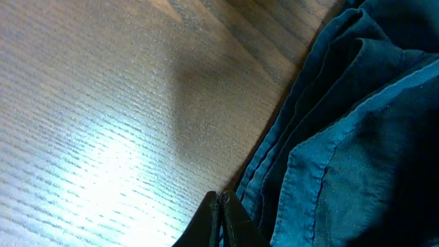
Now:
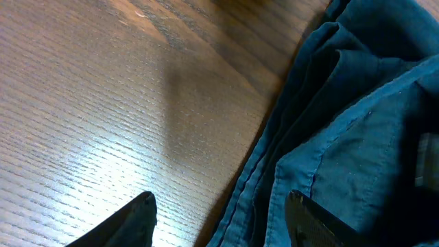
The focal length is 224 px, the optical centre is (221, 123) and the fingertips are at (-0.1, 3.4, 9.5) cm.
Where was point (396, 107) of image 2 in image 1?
[416, 101]
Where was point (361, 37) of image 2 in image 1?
[383, 26]
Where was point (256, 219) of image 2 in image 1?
[264, 208]
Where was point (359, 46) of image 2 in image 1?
[382, 36]
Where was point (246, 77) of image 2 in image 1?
[260, 62]
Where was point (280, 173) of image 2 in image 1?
[293, 162]
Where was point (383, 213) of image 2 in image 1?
[392, 209]
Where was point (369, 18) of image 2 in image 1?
[393, 7]
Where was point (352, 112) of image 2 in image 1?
[371, 103]
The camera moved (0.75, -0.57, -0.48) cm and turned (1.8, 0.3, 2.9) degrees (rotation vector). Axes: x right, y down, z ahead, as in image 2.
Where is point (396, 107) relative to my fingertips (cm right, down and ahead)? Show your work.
Same point in image 1: (416, 101)
Lens distortion: small
Corrected for the turn = (416, 101) rotated by (-1.8, -0.3, -2.9) degrees = (412, 98)
Parallax in x = 412 − 396 = 16 px
Pixels from centre = 412 − 221 = 191 px
Depth = (focal length × move right − pixels from centre × move ahead) / parallax = (224 × 0.75 − 191 × (-0.48)) / 16 = (168 − (-91.68)) / 16 = 259.68 / 16 = 16.2 cm
Right of the camera ≈ 12.9 cm
Down from the camera ≈ -1.2 cm
Offset = (right, down, depth) − fingertips = (12.9, -1.2, 16.2) − (-0.1, 3.4, 9.5) = (13.0, -4.6, 6.7) cm
Is that point where the fingertips would close? no
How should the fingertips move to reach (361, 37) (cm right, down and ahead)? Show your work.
Same point in image 1: (383, 26)
Lens distortion: small, but the shift is too small to rely on once the turn is undone
Depth ≈ 18.1 cm
Right of the camera ≈ 11.5 cm
Down from the camera ≈ -7.1 cm
Offset = (right, down, depth) − fingertips = (11.5, -7.1, 18.1) − (-0.1, 3.4, 9.5) = (11.6, -10.5, 8.6) cm
Is that point where the fingertips would close? no
